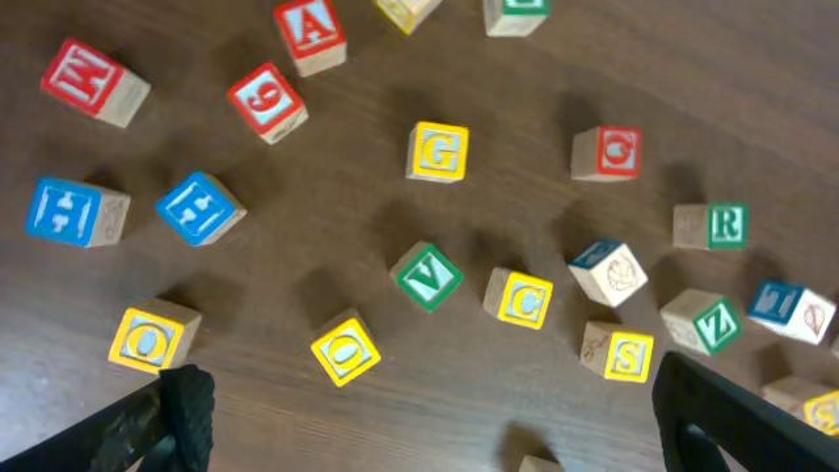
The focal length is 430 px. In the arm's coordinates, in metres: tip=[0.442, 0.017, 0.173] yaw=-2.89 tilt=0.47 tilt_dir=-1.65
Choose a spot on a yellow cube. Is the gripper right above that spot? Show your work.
Yellow cube: at (438, 139)
Going straight down, the gripper lands at: (372, 284)
Error right in the picture ≈ 0.036 m
Error up in the picture ≈ 0.087 m
Picture right, in the arm's axes = (cos(yaw), sin(yaw)) = (cos(-2.89), sin(-2.89)) = (-0.969, -0.249)
Picture up, in the arm's axes = (-sin(yaw), cos(yaw)) = (0.249, -0.969)
Move = error right × picture right + error up × picture up = 0.036 × (-0.969, -0.249) + 0.087 × (0.249, -0.969) = (-0.013, -0.093) m
Goal = tip + move = (0.442, 0.017) + (-0.013, -0.093) = (0.429, -0.076) m
Length of the move = √((-0.013)² + (-0.093)²) = 0.094 m
Lined up (within 0.02 m)? 0.094 ≥ 0.02, so no
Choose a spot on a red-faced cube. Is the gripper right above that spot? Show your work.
Red-faced cube: at (264, 97)
Going straight down, the gripper lands at: (372, 284)
Error right in the picture ≈ -0.061 m
Error up in the picture ≈ 0.107 m
Picture right, in the arm's axes = (cos(yaw), sin(yaw)) = (cos(-2.89), sin(-2.89)) = (-0.969, -0.249)
Picture up, in the arm's axes = (-sin(yaw), cos(yaw)) = (0.249, -0.969)
Move = error right × picture right + error up × picture up = -0.061 × (-0.969, -0.249) + 0.107 × (0.249, -0.969) = (0.086, -0.088) m
Goal = tip + move = (0.442, 0.017) + (0.086, -0.088) = (0.528, -0.071) m
Length of the move = √(0.086² + (-0.088)²) = 0.123 m
Lined up (within 0.02 m)? 0.123 ≥ 0.02, so no
